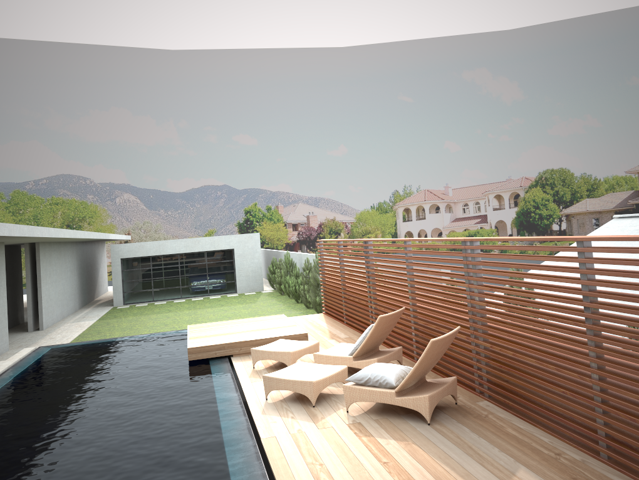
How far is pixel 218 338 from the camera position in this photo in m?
9.77

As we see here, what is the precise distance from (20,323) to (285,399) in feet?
60.8

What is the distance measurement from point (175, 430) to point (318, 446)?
1695mm

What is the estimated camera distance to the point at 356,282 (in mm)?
10393

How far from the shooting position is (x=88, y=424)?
255 inches

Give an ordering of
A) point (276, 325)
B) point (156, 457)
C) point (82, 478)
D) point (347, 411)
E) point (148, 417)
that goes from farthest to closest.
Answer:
1. point (276, 325)
2. point (148, 417)
3. point (347, 411)
4. point (156, 457)
5. point (82, 478)

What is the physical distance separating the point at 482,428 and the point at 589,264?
1908mm

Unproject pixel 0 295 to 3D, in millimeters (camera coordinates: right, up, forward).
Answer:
(-8505, -1479, 14970)

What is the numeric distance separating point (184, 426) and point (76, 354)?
18.3 ft

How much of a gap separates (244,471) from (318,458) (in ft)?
2.10

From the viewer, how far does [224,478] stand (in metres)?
4.74

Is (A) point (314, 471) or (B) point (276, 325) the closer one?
(A) point (314, 471)

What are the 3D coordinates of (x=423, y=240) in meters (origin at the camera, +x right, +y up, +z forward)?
(1.36, -0.01, 7.29)

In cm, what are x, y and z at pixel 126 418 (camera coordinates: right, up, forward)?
(-223, -204, 658)

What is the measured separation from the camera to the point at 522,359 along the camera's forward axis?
18.2ft

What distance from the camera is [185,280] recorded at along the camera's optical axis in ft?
85.7

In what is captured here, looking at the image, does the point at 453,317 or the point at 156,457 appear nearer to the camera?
the point at 156,457

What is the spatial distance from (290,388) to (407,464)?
6.97 feet

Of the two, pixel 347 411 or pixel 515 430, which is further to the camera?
pixel 347 411

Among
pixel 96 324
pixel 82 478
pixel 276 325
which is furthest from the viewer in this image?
pixel 96 324

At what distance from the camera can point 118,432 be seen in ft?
20.1

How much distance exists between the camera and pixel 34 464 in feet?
17.7

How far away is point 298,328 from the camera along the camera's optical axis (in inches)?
398
